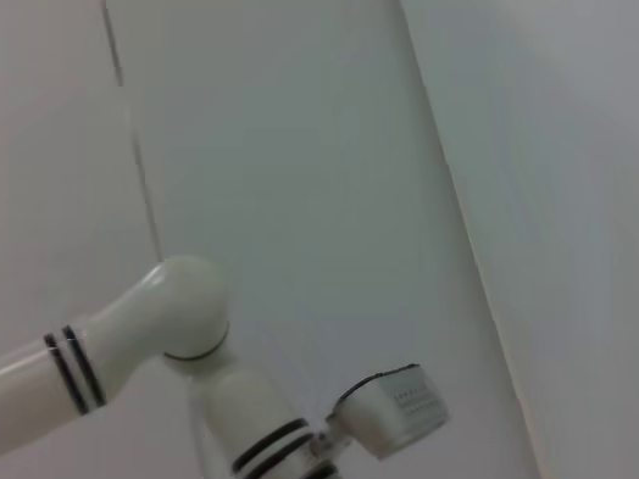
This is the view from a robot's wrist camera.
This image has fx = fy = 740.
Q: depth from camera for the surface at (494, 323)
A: 94.7 cm or so.
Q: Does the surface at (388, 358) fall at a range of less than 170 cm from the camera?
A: yes
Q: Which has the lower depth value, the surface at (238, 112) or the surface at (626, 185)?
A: Looks like the surface at (626, 185).
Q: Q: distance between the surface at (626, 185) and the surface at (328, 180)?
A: Around 35.4 cm.
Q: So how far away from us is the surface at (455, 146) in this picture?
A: Approximately 97.8 cm.
